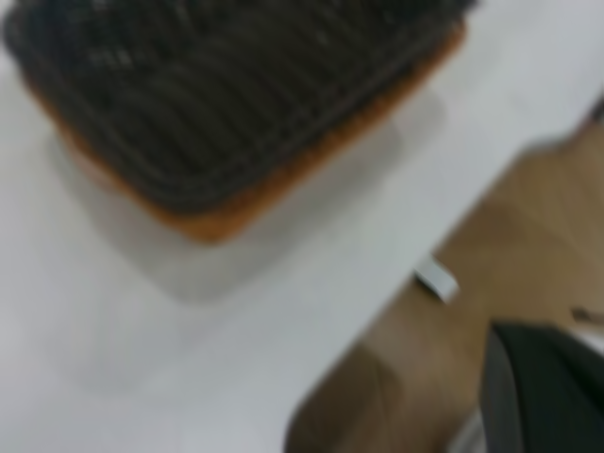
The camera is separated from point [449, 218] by four hundred fifty-two millimetres.
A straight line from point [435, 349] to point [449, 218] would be seven hundred ninety-five millimetres long.
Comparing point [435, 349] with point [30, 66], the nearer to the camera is point [30, 66].
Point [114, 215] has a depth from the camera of four hundred twenty-seven millimetres.
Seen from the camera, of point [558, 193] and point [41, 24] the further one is point [558, 193].
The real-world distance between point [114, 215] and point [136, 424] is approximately one hundred fifty-one millimetres.
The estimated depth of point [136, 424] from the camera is three hundred sixty-four millimetres.
